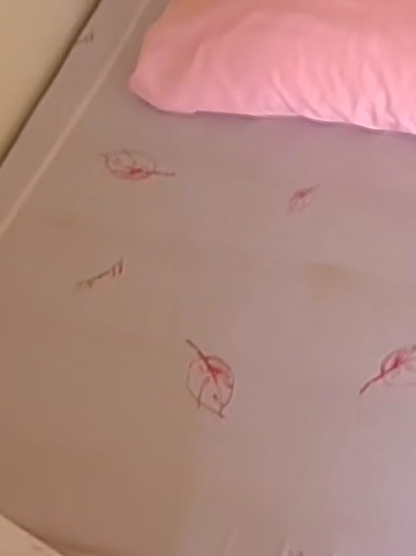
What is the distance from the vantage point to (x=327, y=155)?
1.13m

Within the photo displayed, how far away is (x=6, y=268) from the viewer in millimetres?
1083

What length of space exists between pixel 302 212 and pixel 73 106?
0.42m

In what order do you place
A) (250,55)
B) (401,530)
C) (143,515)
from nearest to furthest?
1. (401,530)
2. (143,515)
3. (250,55)

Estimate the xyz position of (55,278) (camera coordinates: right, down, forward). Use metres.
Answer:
(-0.202, -0.001, 1.066)

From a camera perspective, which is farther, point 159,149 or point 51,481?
point 159,149

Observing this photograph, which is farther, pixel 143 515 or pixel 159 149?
pixel 159 149

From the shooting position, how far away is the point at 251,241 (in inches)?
42.11

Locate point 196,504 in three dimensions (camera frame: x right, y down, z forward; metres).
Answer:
(-0.010, 0.267, 0.923)

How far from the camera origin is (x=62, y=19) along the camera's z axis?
4.181 feet

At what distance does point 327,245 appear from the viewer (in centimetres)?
105.6

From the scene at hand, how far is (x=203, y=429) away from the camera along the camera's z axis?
95.5 centimetres

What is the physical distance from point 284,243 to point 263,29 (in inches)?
12.48

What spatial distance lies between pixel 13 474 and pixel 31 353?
149 mm

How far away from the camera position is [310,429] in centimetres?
92.4

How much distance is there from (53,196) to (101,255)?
13.8 cm

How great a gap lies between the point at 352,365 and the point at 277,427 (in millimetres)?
125

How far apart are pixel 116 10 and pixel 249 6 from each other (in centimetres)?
33.3

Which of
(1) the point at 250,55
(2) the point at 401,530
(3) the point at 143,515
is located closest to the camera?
(2) the point at 401,530

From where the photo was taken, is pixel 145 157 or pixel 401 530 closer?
pixel 401 530

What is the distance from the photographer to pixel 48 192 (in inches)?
45.57

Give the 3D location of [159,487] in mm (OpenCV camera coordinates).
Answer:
(-55, 252, 952)

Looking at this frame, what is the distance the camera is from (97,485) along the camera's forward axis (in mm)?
965
